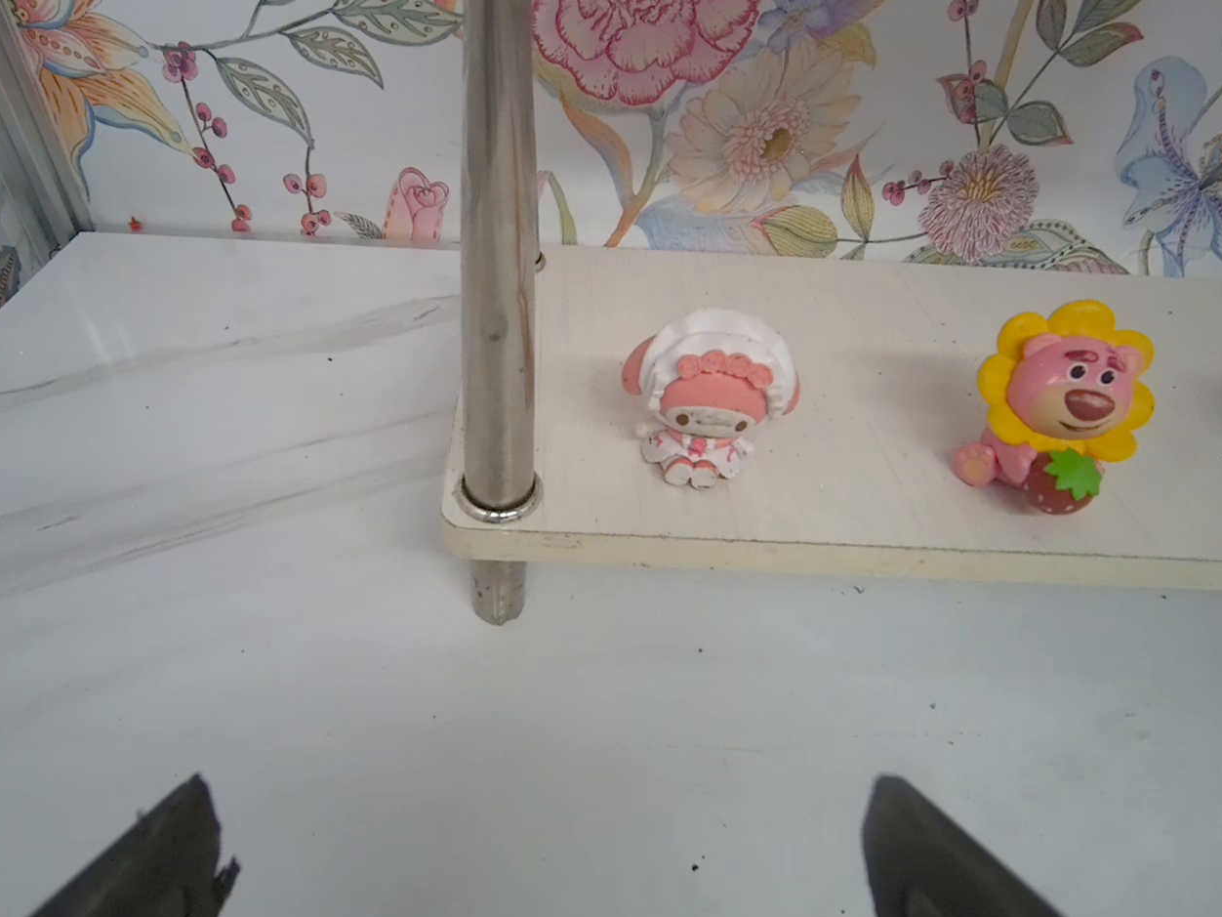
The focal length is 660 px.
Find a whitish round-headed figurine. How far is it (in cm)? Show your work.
Pixel: (712, 377)
Edges: (642, 454), (769, 327)
Size in the image = sqrt((769 - 642)^2 + (454 - 327)^2) = 180 px
Physical size: about 6.3 cm
Distance = focal length * physical size / size in the image = 660 * 6.3 / 180 = 23.1 cm
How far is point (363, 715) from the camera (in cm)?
24.5
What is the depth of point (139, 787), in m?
0.23
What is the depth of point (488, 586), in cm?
26.0
